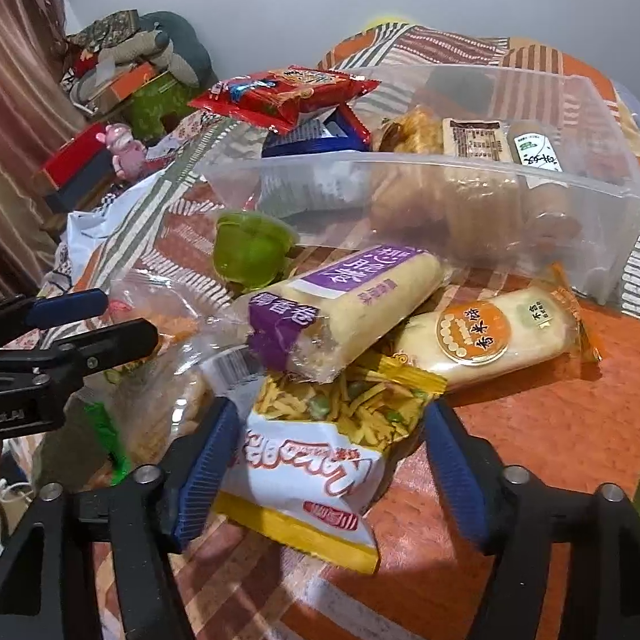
Find the distance between the green jelly cup at pixel (252, 244) and the camera.
A. 0.197m
B. 0.021m
C. 0.094m
D. 0.045m
A.

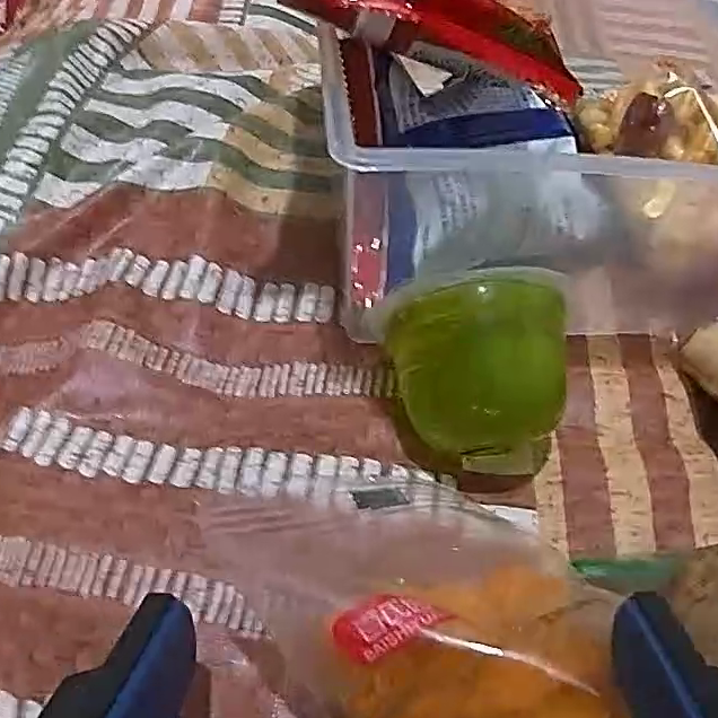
Find the distance between the green jelly cup at pixel (476, 348) and the camera.
A. 0.168m
B. 0.090m
A.

